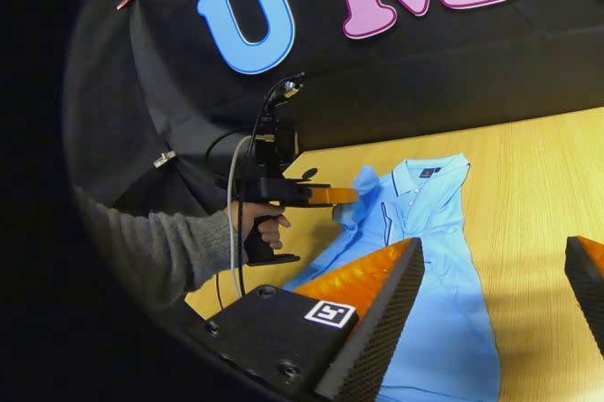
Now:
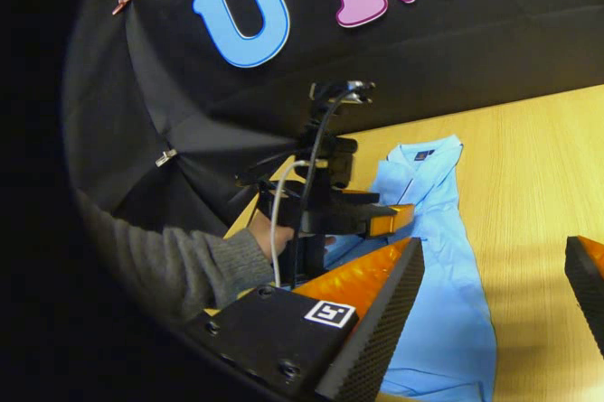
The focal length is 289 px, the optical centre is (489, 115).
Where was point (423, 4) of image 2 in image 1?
[434, 17]
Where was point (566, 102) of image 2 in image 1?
[576, 122]
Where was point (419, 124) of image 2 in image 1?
[425, 140]
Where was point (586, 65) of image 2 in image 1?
[597, 84]
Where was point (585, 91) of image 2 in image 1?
[595, 112]
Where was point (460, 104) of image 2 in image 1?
[467, 120]
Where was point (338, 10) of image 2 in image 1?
[345, 20]
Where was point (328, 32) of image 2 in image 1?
[334, 42]
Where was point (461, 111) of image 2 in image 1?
[468, 127]
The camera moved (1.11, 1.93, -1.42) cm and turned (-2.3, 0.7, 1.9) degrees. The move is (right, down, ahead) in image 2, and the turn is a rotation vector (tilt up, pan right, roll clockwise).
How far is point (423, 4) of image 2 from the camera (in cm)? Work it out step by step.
In image 1: (434, 17)
Lens distortion: too large to triangulate
Depth by eye ~ 54.9 cm
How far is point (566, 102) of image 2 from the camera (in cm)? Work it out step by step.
In image 1: (576, 122)
Lens distortion: small
With the camera's turn undone = (576, 122) rotated by (2.3, -0.7, -1.9) degrees = (572, 108)
Disparity in x = 572 - 566 = 6 px, too small to triangulate
Depth by eye ~ 65.0 cm
